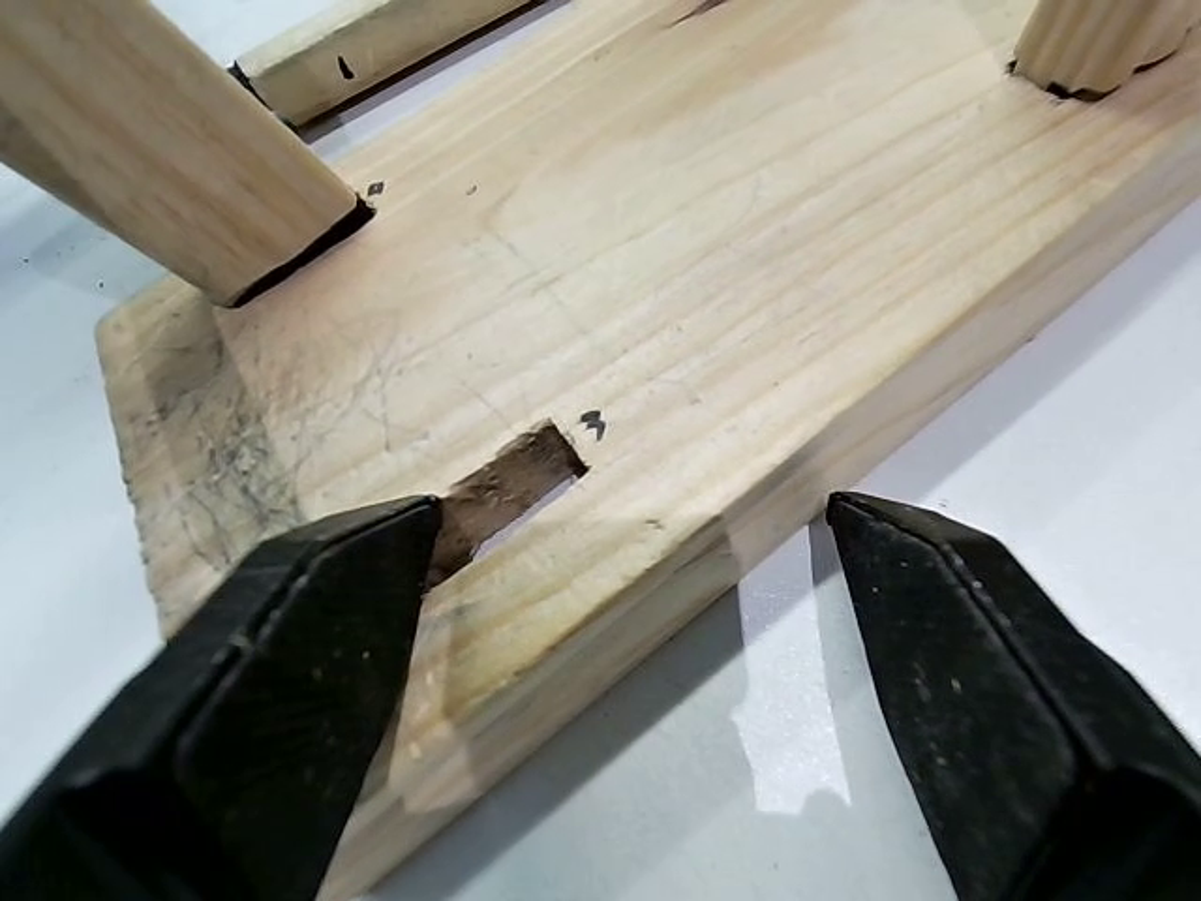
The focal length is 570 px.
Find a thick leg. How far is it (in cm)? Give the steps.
Location: (122, 121)
Edges: (88, 214), (221, 68)
Size in the image = √((221 − 88)² + (214 − 68)²) = 197 px
Physical size ≈ 4.0 cm
Depth = focal length × physical size / size in the image = 570 × 4.0 / 197 = 11.6 cm
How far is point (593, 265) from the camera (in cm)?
12.0
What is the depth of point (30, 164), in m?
0.105
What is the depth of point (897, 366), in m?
0.093
